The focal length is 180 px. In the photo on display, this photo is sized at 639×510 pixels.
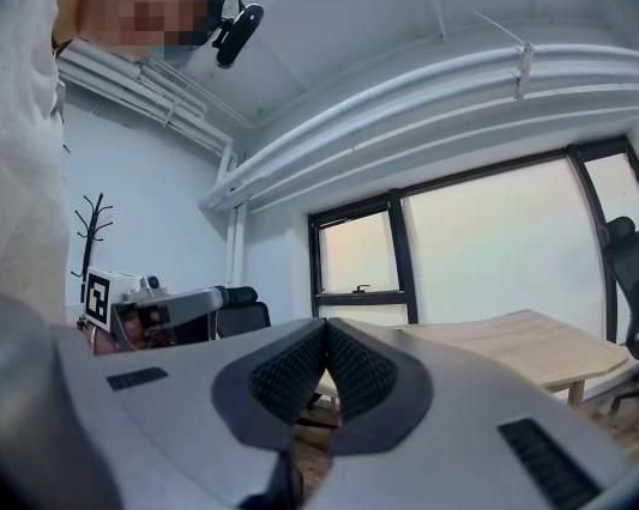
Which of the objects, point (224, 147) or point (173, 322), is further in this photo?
point (224, 147)

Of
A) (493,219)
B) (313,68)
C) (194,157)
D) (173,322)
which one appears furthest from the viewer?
(194,157)

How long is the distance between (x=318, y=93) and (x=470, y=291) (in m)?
2.51

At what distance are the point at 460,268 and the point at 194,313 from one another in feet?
5.07

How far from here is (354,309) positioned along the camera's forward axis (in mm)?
1612

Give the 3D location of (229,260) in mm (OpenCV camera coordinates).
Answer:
(-995, 78, 1905)

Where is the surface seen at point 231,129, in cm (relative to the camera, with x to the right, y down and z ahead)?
(-128.7, -173.2, 204.7)

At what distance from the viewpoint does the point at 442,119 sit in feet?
2.75

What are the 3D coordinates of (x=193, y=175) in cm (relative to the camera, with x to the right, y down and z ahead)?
(-159.7, -93.8, 186.0)

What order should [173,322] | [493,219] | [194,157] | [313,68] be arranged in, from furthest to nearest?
[194,157], [313,68], [493,219], [173,322]

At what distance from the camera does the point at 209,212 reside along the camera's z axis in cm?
205.3

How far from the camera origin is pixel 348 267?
171.0 cm

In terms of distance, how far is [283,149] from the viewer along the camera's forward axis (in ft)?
3.71

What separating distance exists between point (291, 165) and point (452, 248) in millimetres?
1443

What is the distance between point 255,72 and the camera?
1.36 m

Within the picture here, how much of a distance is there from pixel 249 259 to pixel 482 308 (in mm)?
2284

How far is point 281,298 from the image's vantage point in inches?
67.06

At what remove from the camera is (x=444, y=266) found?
4.022ft

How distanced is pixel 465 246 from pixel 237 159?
271.5cm

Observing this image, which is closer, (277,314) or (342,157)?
(342,157)

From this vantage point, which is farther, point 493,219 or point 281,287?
point 281,287

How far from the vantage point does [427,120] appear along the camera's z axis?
0.87 m

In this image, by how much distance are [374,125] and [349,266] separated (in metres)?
1.22
